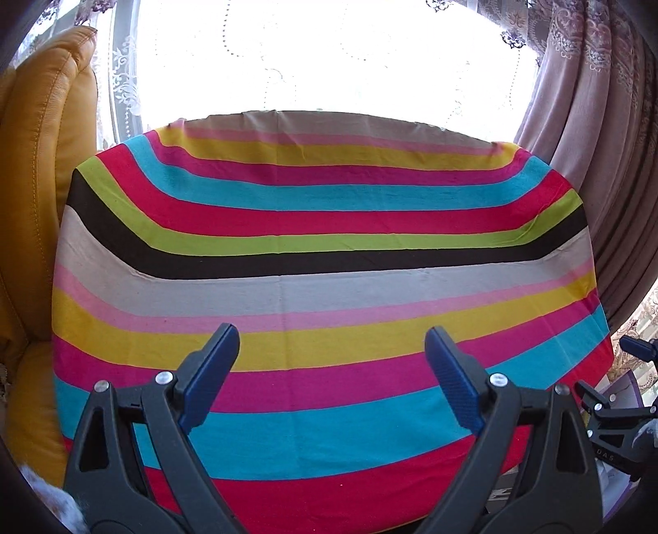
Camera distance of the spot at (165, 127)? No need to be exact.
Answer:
Around 0.37 metres.
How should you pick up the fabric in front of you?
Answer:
Pinch a fold gently and lift slowly.
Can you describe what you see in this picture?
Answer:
My two dark gripper fingers with blue pads are in front of a surface covered by a colourful striped cloth, with a tan padded seat on the left and a bright curtained window behind.
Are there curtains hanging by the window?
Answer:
Yes, there are.
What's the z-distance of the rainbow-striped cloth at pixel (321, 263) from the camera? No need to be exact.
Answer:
Around 0.35 metres.
